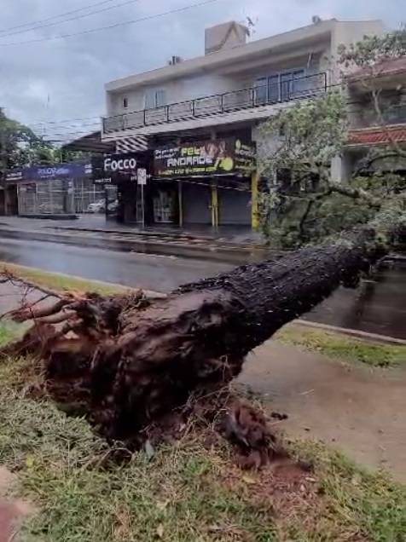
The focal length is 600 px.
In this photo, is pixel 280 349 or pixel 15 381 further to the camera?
pixel 280 349

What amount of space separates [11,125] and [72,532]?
50434 millimetres

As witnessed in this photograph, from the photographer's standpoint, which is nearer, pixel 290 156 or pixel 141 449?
pixel 141 449

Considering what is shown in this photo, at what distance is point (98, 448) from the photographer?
3664 mm

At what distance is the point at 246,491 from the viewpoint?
10.0 ft

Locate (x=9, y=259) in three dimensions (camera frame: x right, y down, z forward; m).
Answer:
(-5.45, -0.33, 16.94)

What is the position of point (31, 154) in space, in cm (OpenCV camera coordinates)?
(-1469, -995, 5128)

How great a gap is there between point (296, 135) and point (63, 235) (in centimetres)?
1866

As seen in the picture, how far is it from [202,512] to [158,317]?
119 centimetres

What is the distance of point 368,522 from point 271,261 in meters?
2.57

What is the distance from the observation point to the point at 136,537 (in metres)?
2.83

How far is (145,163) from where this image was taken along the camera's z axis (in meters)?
30.1

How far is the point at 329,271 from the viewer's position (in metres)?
5.75

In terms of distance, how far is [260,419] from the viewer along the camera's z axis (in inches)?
142

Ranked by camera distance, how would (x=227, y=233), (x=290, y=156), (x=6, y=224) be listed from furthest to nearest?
(x=6, y=224)
(x=227, y=233)
(x=290, y=156)

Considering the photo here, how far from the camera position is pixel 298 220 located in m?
9.68

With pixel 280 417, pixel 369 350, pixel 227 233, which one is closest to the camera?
pixel 280 417

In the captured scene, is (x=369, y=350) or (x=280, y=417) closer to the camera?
(x=280, y=417)

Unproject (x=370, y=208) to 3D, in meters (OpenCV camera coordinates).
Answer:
(2.37, -0.89, 8.49)

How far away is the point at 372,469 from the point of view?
3.78 m

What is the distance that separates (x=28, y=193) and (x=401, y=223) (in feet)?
130

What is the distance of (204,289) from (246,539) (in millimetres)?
1713

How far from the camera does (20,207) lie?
44125 millimetres
